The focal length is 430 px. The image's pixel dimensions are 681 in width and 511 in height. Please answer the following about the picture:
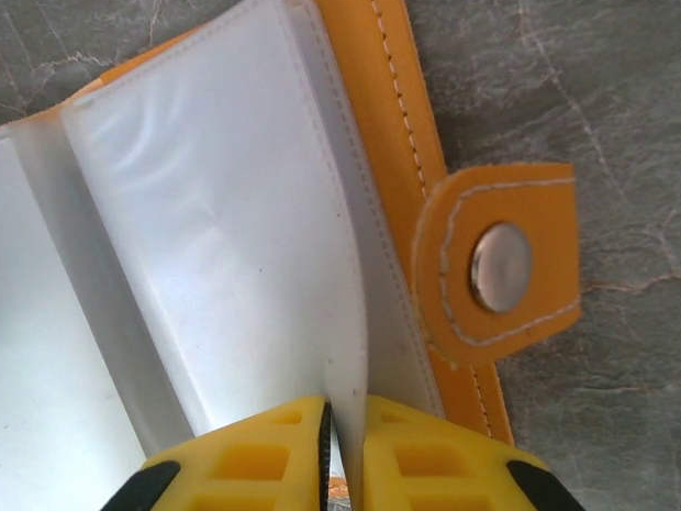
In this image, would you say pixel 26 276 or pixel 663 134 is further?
pixel 26 276

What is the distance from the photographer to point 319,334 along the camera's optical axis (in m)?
0.079

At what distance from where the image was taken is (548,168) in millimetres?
70

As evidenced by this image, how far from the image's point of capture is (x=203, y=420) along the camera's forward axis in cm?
9.9

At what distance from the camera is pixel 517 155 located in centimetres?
7.4

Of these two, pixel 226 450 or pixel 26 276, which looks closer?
pixel 226 450

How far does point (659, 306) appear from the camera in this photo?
0.242 feet

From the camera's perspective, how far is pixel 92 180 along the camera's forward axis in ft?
0.289

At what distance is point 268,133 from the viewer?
2.79 inches

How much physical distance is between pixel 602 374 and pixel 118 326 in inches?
3.91

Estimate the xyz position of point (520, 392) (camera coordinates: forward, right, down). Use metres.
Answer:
(0.085, 0.036, 0.027)

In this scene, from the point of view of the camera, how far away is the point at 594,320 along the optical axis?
77mm

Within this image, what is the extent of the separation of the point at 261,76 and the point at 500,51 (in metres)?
0.039

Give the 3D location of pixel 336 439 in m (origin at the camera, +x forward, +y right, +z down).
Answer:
(0.080, -0.001, 0.034)

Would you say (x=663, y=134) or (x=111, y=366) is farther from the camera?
(x=111, y=366)

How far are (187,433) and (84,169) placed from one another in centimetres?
6.3

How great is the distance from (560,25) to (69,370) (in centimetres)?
11.9

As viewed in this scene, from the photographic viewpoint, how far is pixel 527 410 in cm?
8.6

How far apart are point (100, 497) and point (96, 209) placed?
0.229 feet

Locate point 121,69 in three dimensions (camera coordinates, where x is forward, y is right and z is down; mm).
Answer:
(78, -40, -34)
